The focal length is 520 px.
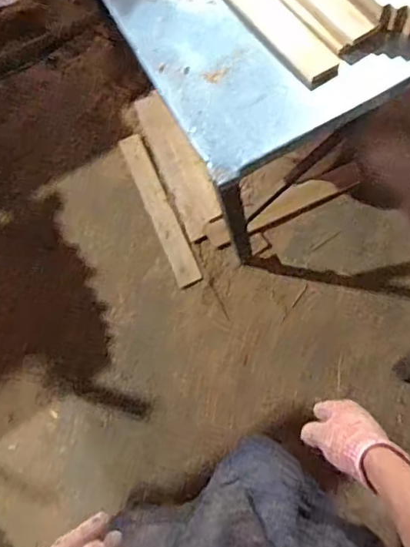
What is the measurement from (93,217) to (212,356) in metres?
0.526

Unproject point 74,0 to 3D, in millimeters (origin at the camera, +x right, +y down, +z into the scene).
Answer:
(-458, -955, 1746)

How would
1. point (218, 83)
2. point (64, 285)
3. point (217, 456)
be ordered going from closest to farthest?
1. point (218, 83)
2. point (217, 456)
3. point (64, 285)

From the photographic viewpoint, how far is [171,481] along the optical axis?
55.18 inches

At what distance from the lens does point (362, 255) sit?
4.884ft

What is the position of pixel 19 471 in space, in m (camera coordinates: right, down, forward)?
(-0.446, 0.466, 1.469)

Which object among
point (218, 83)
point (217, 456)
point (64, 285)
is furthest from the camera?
point (64, 285)

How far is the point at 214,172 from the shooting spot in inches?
35.11

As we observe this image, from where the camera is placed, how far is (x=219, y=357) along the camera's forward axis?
146.1cm

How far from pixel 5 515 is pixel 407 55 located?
1402 millimetres

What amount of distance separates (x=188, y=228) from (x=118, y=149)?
0.330 m

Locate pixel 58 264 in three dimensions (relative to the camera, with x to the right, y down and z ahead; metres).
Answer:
(-0.407, -0.039, 1.554)

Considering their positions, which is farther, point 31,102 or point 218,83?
point 31,102

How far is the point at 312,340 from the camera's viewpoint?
1.430 metres

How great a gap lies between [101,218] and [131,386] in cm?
47.1

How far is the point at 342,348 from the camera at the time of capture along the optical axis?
4.661ft

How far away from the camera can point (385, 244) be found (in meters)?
1.477

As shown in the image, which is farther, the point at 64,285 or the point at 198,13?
the point at 64,285

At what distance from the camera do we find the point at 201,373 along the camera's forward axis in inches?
57.50

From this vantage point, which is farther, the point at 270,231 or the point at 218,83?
the point at 270,231

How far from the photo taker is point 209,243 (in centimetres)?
150.0

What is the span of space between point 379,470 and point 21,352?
1136 mm

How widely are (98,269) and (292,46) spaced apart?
865 millimetres
